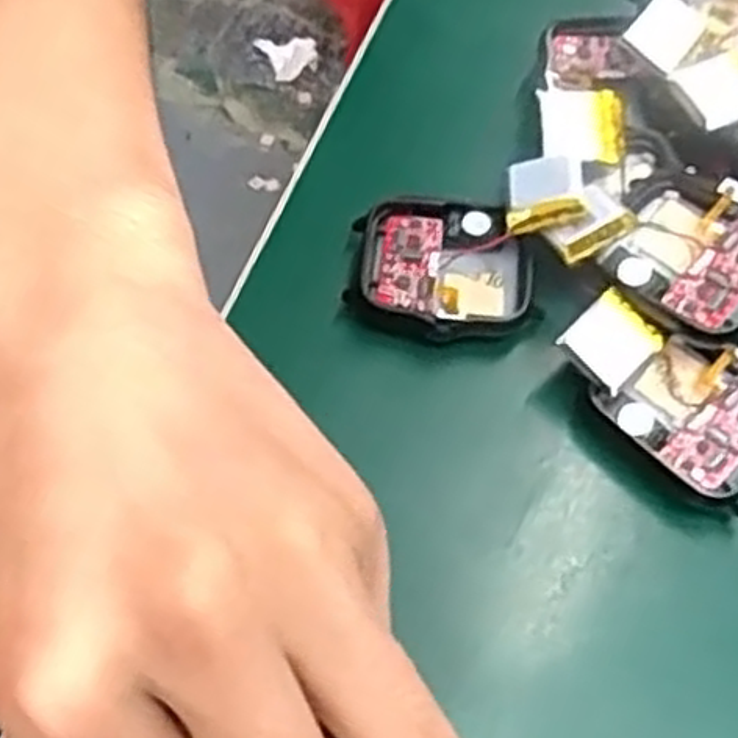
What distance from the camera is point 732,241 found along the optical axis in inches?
9.93

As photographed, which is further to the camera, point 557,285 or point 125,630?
point 557,285

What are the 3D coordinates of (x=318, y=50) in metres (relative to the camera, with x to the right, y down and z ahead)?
(-0.061, -0.371, 1.211)

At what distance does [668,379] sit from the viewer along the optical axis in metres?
0.253

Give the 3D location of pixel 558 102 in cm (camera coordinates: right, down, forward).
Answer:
(4.8, -6.8, 26.8)

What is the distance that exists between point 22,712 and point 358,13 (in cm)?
111.3

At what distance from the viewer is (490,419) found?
255 mm

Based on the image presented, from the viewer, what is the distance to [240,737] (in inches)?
5.68

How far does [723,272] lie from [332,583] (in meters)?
0.142

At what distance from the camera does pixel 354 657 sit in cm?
15.5

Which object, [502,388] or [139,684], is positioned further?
[502,388]

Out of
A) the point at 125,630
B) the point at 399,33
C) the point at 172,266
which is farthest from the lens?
the point at 399,33

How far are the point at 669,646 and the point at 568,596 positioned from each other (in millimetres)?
24

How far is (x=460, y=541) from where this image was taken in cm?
23.7

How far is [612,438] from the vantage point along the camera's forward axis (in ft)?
0.794

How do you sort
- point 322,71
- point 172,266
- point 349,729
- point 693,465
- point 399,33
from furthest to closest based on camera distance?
point 322,71 > point 399,33 > point 693,465 > point 172,266 > point 349,729

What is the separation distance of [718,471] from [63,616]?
0.521 ft

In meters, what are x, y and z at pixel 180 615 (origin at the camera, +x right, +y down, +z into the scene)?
(-0.026, 0.034, 0.136)

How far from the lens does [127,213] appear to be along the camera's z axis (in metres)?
0.196

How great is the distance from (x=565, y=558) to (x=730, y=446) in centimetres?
4.6

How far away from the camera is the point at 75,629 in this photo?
13.5 cm

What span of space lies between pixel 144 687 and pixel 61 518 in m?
0.027

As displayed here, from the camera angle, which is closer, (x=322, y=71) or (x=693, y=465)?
(x=693, y=465)
